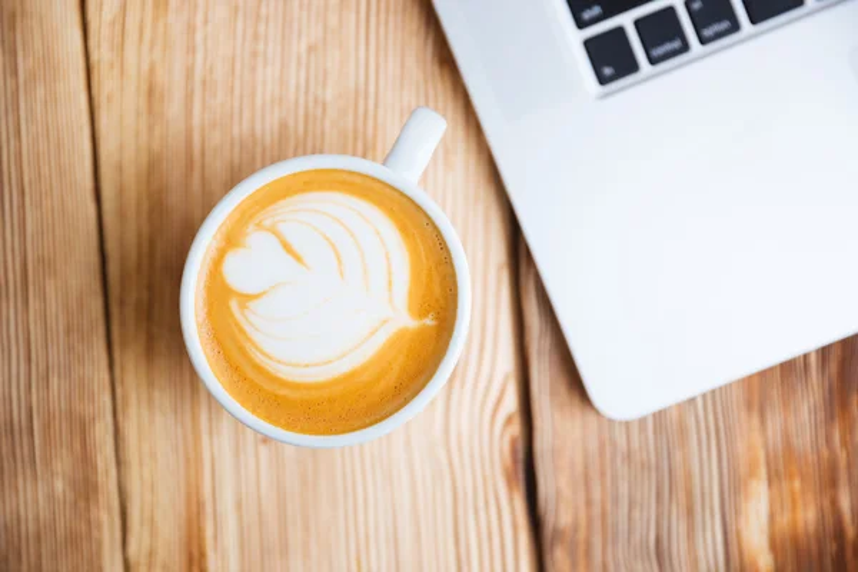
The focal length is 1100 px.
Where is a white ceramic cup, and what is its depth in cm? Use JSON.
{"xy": [406, 185], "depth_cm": 35.2}
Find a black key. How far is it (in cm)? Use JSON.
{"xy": [661, 35], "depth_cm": 36.3}
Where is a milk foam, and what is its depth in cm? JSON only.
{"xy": [319, 285], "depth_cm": 37.0}
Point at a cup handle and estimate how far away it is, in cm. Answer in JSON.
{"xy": [416, 143], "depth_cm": 35.2}
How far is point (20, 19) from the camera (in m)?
0.389
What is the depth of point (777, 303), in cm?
38.2
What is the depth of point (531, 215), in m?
0.377
